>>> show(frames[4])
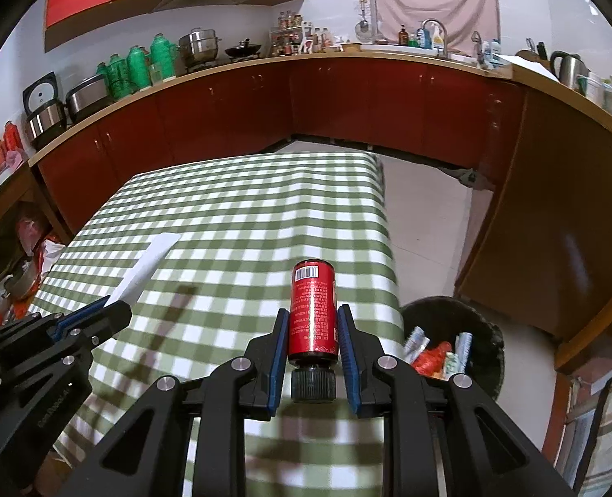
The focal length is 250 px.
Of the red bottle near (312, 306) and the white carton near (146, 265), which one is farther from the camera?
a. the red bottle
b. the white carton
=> b.
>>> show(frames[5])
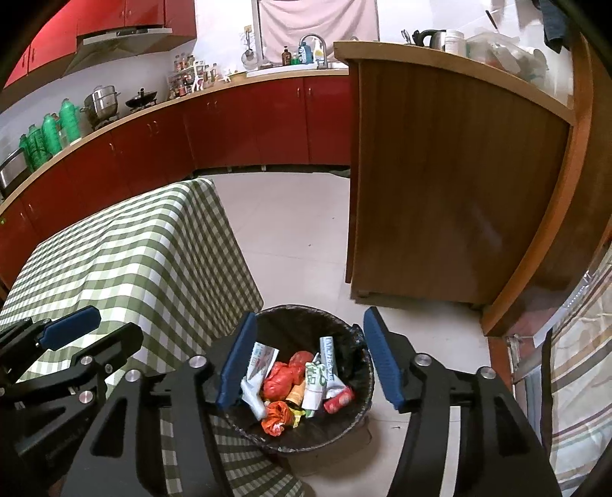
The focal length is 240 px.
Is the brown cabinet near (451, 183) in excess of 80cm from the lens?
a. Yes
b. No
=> b.
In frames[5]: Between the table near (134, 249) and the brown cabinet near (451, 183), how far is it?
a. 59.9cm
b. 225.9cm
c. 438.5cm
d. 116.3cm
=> a.
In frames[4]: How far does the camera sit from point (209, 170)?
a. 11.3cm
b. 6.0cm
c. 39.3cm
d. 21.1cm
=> c.
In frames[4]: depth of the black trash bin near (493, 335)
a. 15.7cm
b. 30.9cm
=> b.
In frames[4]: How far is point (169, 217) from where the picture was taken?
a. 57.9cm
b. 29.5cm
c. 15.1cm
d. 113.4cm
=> b.
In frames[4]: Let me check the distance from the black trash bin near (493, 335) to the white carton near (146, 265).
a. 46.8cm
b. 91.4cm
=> a.
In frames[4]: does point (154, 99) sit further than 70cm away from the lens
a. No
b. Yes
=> b.
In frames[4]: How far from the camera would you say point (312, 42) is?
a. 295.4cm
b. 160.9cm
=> b.
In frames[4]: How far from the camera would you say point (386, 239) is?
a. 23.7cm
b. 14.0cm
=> a.
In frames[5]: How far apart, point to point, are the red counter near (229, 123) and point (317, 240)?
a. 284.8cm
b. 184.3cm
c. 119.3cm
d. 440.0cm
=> c.
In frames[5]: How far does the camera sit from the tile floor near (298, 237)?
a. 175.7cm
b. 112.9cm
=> b.
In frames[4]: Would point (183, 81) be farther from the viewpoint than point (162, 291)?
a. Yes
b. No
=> a.
